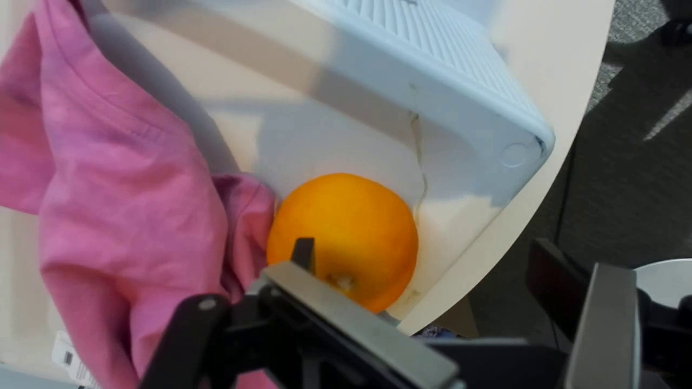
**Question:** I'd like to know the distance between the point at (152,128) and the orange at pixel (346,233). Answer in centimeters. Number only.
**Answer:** 9.7

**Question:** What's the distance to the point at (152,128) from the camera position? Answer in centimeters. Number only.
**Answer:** 16.9

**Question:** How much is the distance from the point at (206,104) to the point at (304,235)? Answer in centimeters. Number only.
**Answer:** 7.9

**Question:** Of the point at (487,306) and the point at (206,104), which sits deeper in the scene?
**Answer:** point at (487,306)

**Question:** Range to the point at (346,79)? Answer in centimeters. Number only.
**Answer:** 17.6

